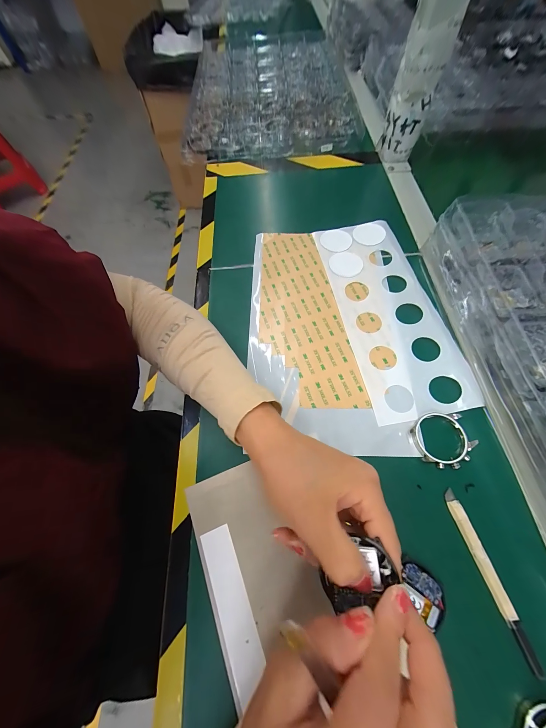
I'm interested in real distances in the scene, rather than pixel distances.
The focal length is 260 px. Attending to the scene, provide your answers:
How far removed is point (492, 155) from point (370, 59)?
366 millimetres

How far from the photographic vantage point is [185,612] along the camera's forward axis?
0.195m

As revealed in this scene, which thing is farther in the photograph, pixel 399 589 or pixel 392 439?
pixel 392 439

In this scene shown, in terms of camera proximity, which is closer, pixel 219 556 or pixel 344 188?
pixel 219 556

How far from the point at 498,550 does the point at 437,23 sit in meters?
0.567

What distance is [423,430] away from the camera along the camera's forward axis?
0.240 metres

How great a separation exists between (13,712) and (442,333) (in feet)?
1.443

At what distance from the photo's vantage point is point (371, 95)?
1.930 feet

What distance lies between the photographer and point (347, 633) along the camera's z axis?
0.117 m

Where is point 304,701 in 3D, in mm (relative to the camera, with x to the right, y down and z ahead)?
(14, 147, 111)

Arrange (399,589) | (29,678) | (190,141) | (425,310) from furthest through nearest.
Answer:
(190,141), (425,310), (29,678), (399,589)

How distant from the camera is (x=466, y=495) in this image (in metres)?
0.220

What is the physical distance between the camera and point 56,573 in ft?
0.612

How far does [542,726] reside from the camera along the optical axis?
15.7cm

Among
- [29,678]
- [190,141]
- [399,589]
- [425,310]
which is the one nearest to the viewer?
[399,589]

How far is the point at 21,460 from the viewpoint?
157 mm

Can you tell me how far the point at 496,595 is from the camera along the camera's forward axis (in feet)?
0.612

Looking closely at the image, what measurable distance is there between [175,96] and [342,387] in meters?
1.446

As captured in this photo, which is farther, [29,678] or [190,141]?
[190,141]

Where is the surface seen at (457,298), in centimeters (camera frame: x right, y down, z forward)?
(20.0, -7.0, 27.7)

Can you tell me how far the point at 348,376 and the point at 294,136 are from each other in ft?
1.461

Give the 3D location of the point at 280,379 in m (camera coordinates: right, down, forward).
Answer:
(0.008, 0.017, 0.273)

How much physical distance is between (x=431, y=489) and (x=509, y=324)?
0.169m
